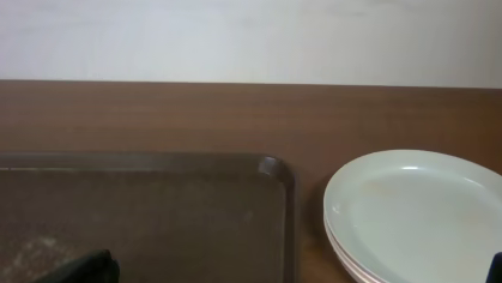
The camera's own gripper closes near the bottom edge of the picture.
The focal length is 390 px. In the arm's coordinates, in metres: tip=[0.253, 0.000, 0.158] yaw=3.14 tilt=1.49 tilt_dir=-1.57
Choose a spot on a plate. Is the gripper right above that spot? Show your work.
Plate: at (427, 212)
Going straight down, the gripper lands: below the picture
Gap right in the picture ≈ 0.117 m
Gap up in the picture ≈ 0.208 m
Picture right, in the arm's axes = (cos(yaw), sin(yaw)) = (cos(3.14), sin(3.14)) = (-1.000, 0.002)
Picture up, in the arm's axes = (-sin(yaw), cos(yaw)) = (-0.002, -1.000)
Move = gap right × picture right + gap up × picture up = 0.117 × (-1.000, 0.002) + 0.208 × (-0.002, -1.000) = (-0.117, -0.208) m
New position = tip + move = (0.253, 0.000) + (-0.117, -0.208) = (0.136, -0.208) m
Distance to move = √((-0.117)² + (-0.208)²) = 0.239 m
Lined up (within 0.02 m)? 0.239 ≥ 0.02, so no
